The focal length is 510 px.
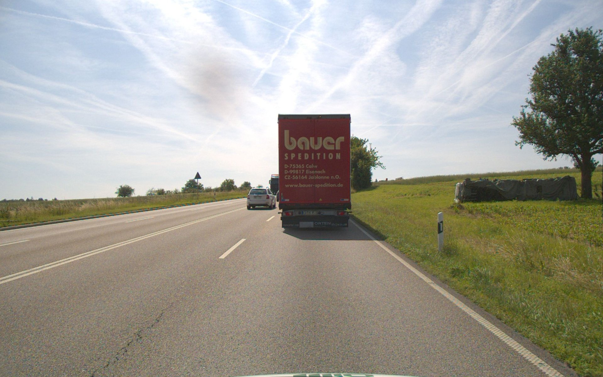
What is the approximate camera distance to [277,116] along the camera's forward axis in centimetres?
1710

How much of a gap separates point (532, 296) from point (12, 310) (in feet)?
21.8

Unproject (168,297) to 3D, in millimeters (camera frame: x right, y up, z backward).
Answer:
(-1904, -1484, -7010)

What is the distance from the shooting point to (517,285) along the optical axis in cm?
735

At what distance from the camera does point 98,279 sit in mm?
8491

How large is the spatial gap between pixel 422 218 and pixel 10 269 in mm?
17653

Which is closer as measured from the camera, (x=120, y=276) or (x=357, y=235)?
(x=120, y=276)

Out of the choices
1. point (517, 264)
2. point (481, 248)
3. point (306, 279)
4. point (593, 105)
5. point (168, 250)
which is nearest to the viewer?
point (306, 279)

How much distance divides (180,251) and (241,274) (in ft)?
11.9

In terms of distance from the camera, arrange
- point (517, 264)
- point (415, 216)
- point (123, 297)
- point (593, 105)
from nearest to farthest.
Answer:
point (123, 297), point (517, 264), point (415, 216), point (593, 105)

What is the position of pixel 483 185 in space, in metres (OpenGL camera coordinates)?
(13.42, 0.01, -38.45)

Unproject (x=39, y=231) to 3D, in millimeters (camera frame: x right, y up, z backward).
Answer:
(-9954, -1639, -18898)

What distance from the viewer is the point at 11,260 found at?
1083 cm

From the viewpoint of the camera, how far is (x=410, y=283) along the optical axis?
27.2 feet

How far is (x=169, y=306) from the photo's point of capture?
6432mm

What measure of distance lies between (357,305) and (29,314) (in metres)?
4.05

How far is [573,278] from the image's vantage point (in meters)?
8.38

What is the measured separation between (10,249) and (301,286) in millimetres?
9153

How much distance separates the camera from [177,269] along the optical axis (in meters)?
9.46

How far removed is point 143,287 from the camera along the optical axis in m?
7.79

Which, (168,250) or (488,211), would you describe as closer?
(168,250)

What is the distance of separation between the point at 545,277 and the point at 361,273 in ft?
10.4

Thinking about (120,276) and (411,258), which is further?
(411,258)
